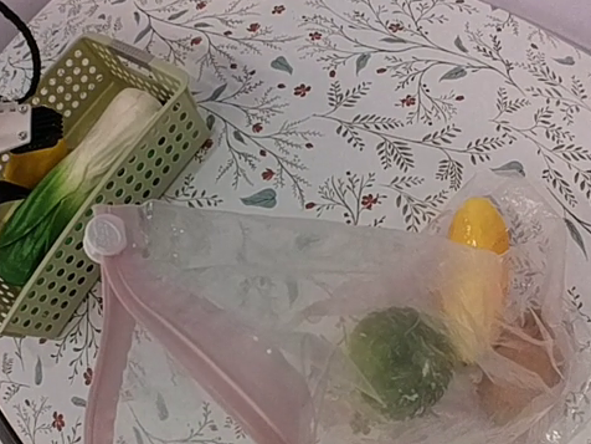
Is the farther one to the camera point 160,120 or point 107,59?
point 107,59

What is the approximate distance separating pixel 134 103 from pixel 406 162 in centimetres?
24.4

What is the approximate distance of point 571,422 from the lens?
253 mm

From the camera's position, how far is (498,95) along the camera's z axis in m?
0.371

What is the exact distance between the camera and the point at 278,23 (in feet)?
1.529

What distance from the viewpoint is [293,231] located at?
355 millimetres

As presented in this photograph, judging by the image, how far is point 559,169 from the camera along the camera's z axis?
33.0 centimetres

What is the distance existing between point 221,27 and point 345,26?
0.508ft

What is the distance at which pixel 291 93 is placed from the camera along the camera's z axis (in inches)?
16.49

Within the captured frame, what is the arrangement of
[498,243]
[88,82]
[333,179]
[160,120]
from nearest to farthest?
[498,243], [160,120], [333,179], [88,82]

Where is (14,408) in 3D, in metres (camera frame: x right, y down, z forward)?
(-0.301, 0.194, 0.351)

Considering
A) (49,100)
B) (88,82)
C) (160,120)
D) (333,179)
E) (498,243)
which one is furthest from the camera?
(88,82)

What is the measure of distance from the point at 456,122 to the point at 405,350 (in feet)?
0.706

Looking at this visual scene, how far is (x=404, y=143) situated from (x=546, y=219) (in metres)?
0.144

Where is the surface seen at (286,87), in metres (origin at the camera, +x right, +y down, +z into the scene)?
(-0.010, -0.139, 0.423)

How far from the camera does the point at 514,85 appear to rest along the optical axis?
0.372 metres

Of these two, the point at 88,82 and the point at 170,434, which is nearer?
the point at 170,434

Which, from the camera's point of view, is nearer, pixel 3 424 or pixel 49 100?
pixel 3 424

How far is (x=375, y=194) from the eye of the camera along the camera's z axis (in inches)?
14.09

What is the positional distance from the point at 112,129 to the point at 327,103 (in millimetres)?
204

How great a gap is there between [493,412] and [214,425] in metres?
0.220

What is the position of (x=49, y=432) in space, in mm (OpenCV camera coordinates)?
(-246, 205, 335)

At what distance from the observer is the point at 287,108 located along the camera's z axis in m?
0.412
